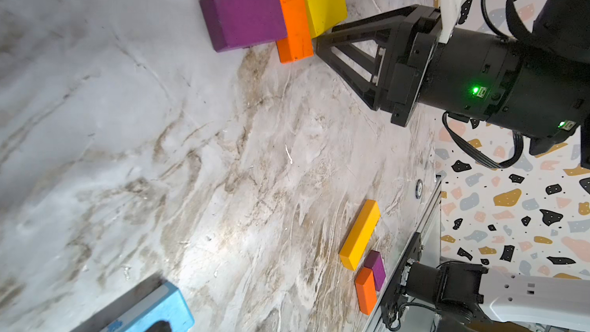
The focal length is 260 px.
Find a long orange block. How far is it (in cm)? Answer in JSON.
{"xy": [365, 279], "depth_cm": 37.0}
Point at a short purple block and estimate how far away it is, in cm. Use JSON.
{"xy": [242, 14], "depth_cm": 17.1}
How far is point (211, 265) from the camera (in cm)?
18.9
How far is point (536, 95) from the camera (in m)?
0.180
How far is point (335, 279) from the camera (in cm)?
32.9
